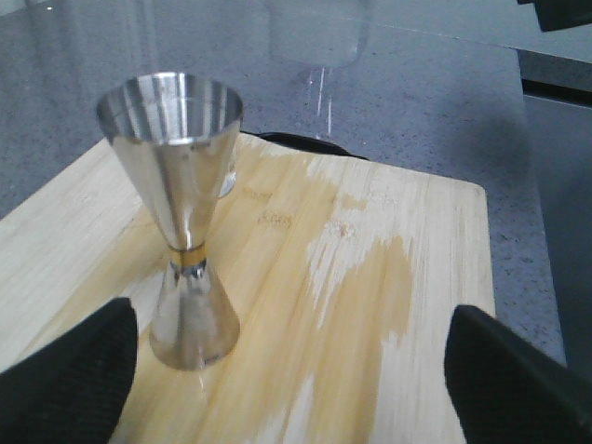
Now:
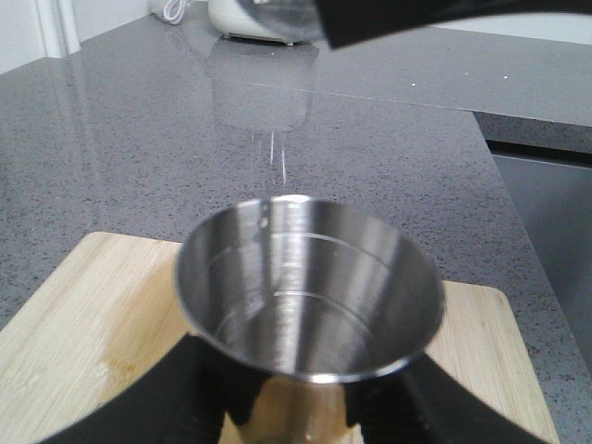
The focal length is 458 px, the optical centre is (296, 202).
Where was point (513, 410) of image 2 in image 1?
[460, 265]
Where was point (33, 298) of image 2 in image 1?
[92, 150]
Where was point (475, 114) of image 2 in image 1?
[518, 51]
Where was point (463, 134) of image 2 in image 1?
[499, 68]
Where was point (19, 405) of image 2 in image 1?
[75, 212]
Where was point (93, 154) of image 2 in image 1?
[150, 58]
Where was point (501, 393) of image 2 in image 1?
[454, 254]
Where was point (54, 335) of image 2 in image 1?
[105, 175]
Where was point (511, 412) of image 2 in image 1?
[457, 267]
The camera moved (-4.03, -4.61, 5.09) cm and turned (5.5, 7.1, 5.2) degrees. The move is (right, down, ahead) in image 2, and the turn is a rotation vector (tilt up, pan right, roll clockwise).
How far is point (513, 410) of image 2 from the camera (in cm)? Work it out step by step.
Match in image 1: (460, 265)
Lens distortion: small
With the camera's turn undone = (460, 265) rotated by (-5.5, -7.1, -5.2) degrees = (407, 295)
Parallax in y = 295 − 410 = -115 px
Pixels from centre = 295 − 202 = 93 px
Depth = (focal length × move down − pixels from centre × move ahead) / parallax = (458 × (-4.61) − 93 × 5.09) / (-115) = (-2111.38 − 473.37) / (-115) = -2584.75 / (-115) = 22.5 cm
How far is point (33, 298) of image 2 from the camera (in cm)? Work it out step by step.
Match in image 1: (92, 150)
Lens distortion: small
With the camera's turn undone = (92, 150) rotated by (-5.5, -7.1, -5.2) degrees = (19, 215)
Parallax in y = 215 − 298 = -83 px
Pixels from centre = 215 − 202 = 13 px
Depth = (focal length × move down − pixels from centre × move ahead) / parallax = (458 × (-4.61) − 13 × 5.09) / (-83) = (-2111.38 − 66.17) / (-83) = -2177.55 / (-83) = 26.2 cm
